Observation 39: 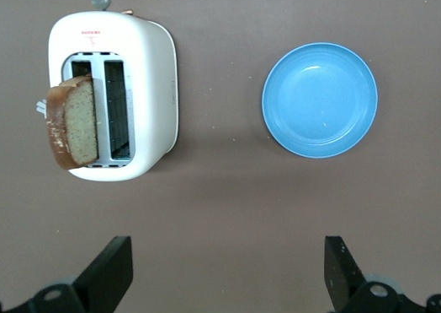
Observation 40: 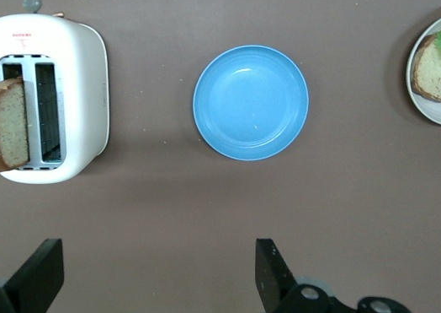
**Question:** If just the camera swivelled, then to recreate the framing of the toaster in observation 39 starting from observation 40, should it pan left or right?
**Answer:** Left

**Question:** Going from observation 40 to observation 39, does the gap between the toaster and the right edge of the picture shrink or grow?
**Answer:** Shrink

